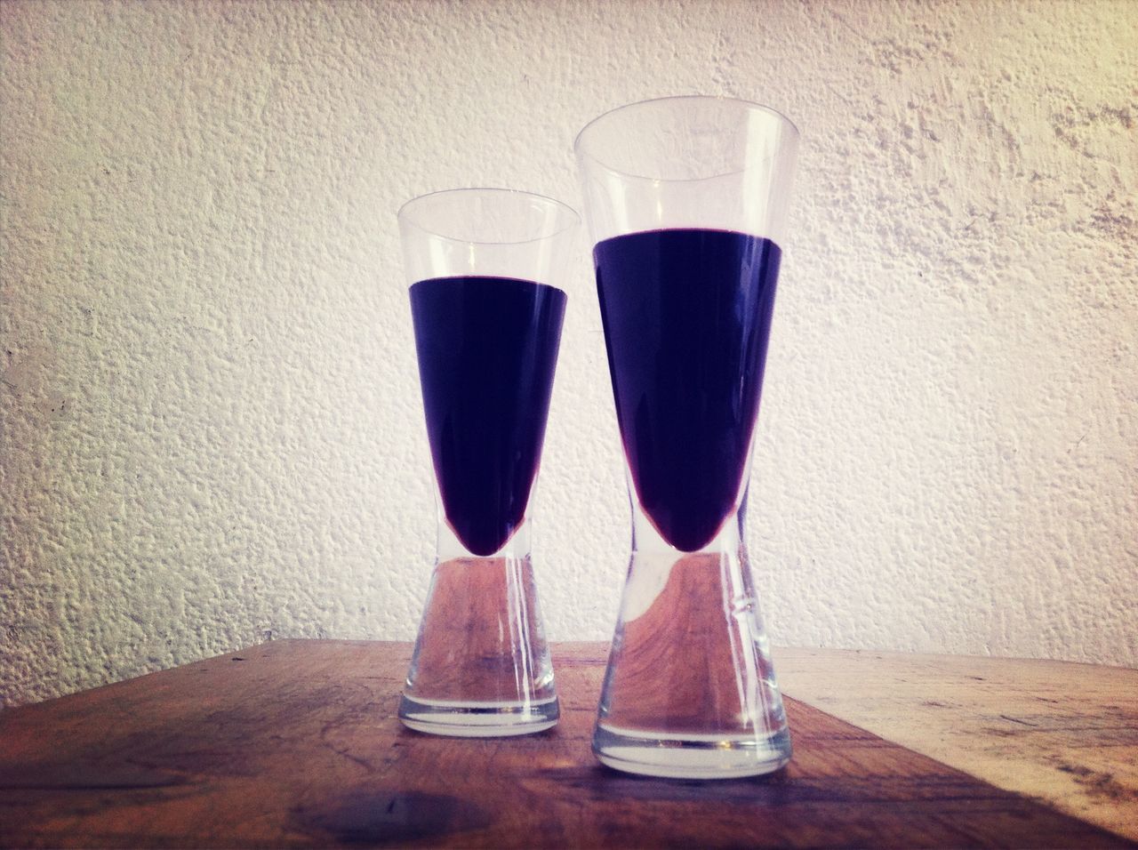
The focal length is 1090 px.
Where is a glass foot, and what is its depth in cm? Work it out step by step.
Location: (691, 753)
Edges: (593, 751), (789, 757)
Size in the image = sqrt((789 - 593)^2 + (757 - 751)^2) = 196 px
Actual size ≈ 4.2 cm
Distance from the camera = focal length * actual size / size in the image = 1090 * 4.2 / 196 = 23.4 cm
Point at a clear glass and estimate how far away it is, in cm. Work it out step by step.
Location: (689, 425)
Edges: (684, 97), (693, 775)
Size in the image = sqrt((693 - 684)^2 + (775 - 97)^2) = 678 px
Actual size ≈ 15.7 cm
Distance from the camera = focal length * actual size / size in the image = 1090 * 15.7 / 678 = 25.2 cm
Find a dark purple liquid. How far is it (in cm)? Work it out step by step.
Location: (686, 366)
Edges: (686, 230), (689, 551)
Size in the image = sqrt((689 - 686)^2 + (551 - 230)^2) = 321 px
Actual size ≈ 7.5 cm
Distance from the camera = focal length * actual size / size in the image = 1090 * 7.5 / 321 = 25.5 cm
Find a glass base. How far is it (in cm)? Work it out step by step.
Location: (691, 671)
Edges: (686, 556), (693, 779)
Size in the image = sqrt((693 - 686)^2 + (779 - 556)^2) = 223 px
Actual size ≈ 4.9 cm
Distance from the camera = focal length * actual size / size in the image = 1090 * 4.9 / 223 = 24.0 cm
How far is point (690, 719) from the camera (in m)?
0.23
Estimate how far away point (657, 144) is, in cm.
25.5
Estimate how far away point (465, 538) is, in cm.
29.8
